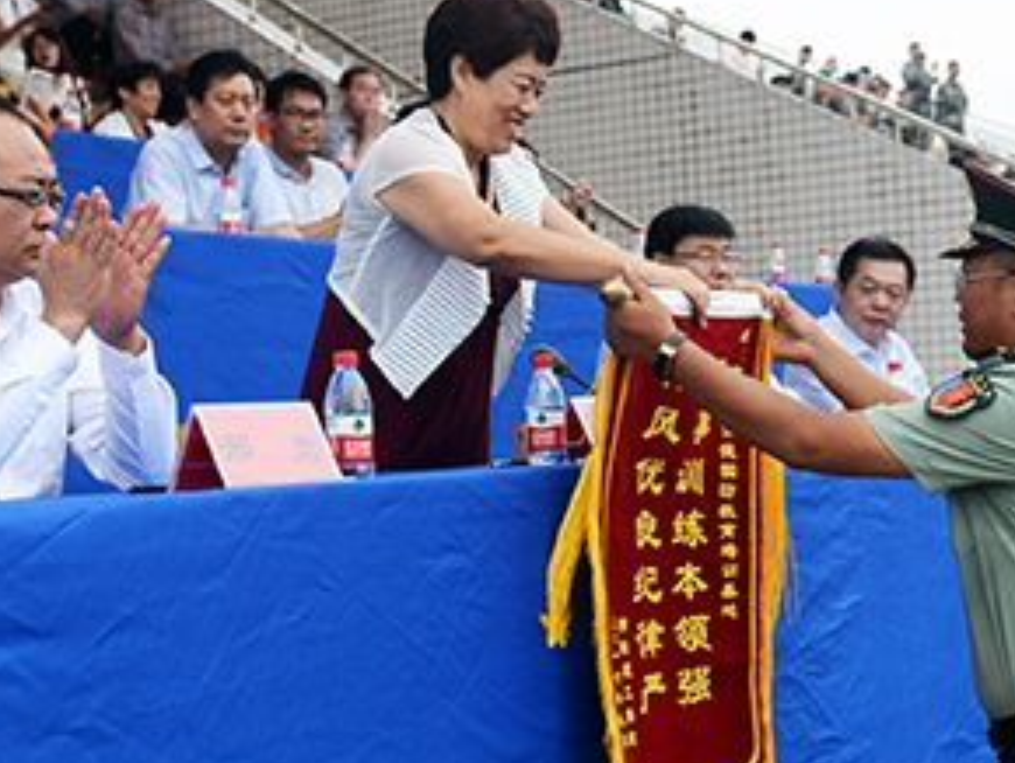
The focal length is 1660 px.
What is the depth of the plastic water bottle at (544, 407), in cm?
279.7
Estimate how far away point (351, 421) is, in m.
2.575
